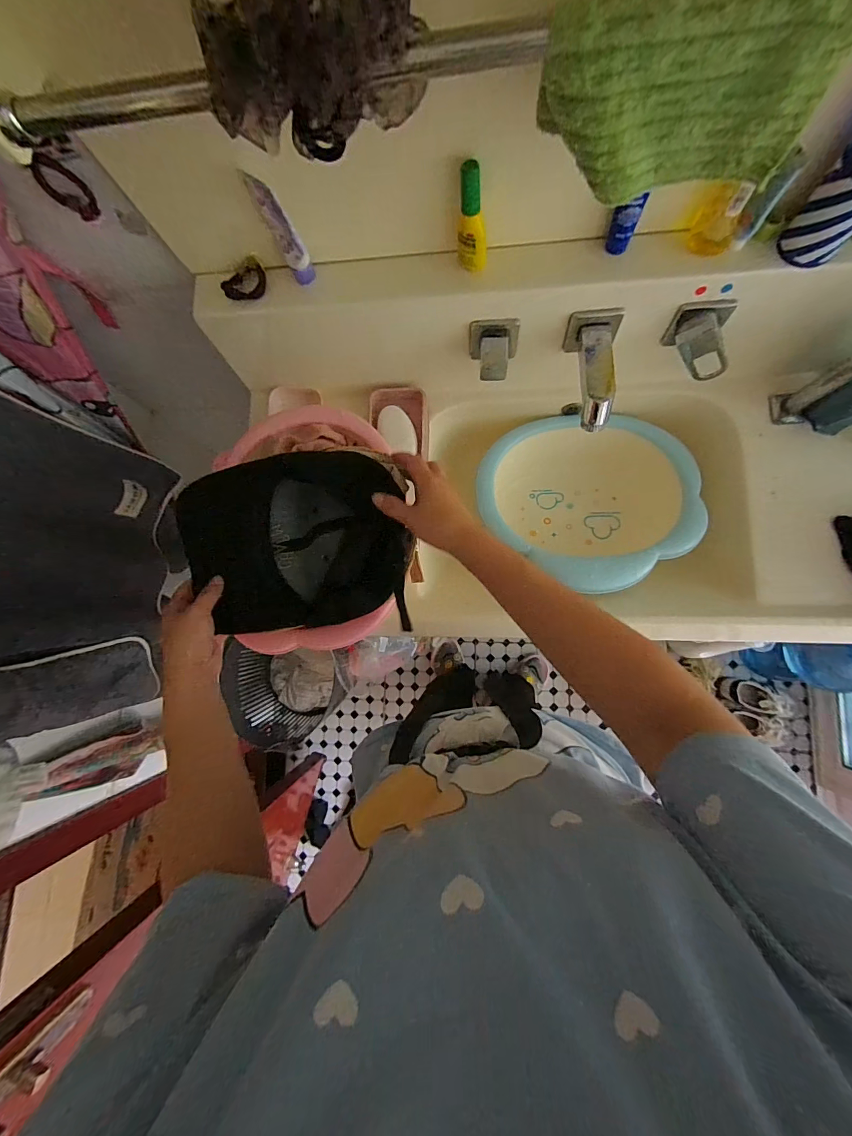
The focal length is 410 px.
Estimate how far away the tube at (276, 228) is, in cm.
44.5
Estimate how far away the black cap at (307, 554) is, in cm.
44.9
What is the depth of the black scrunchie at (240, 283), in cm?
49.0
